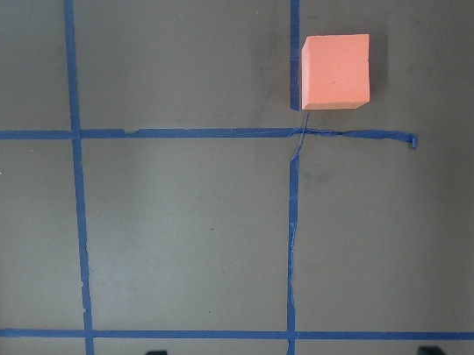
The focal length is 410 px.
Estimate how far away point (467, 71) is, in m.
0.438
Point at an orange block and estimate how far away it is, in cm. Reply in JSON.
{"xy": [334, 60], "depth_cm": 38.2}
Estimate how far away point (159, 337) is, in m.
0.492
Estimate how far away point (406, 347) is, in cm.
48.7
